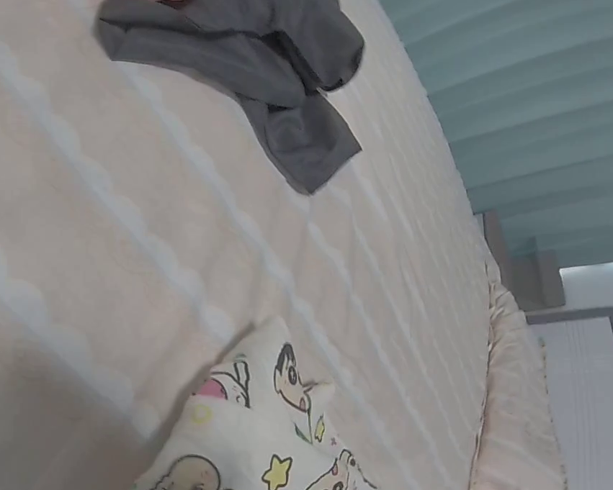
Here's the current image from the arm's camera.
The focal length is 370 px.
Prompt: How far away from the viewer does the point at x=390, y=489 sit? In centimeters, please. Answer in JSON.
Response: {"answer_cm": 36.3}

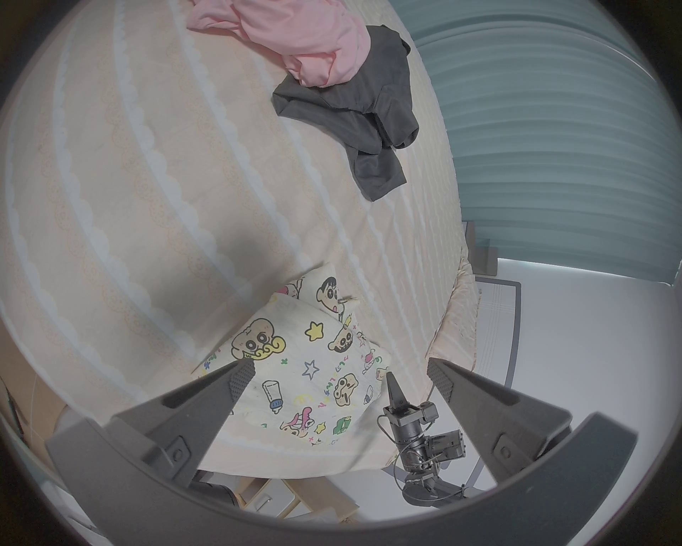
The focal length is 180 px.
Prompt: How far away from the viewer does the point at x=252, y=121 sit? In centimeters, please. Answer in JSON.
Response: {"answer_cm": 15.3}

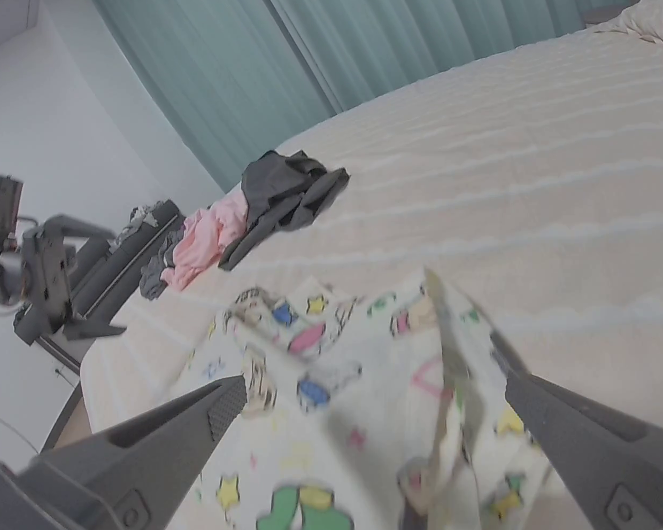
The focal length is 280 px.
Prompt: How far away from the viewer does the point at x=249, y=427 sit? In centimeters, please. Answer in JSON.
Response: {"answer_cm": 15.5}

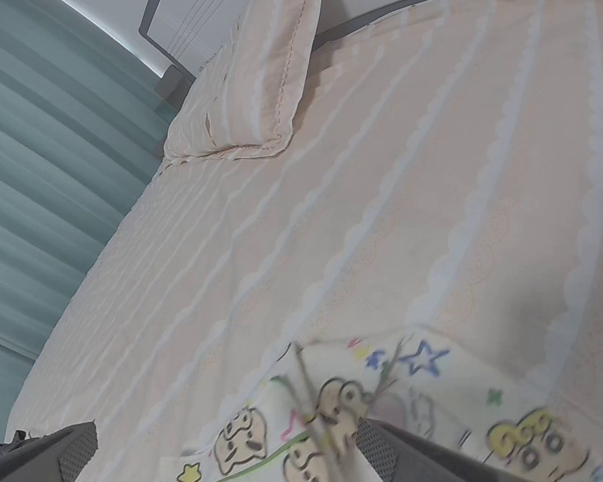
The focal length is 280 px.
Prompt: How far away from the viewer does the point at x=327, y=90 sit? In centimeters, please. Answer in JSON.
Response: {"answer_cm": 44.7}

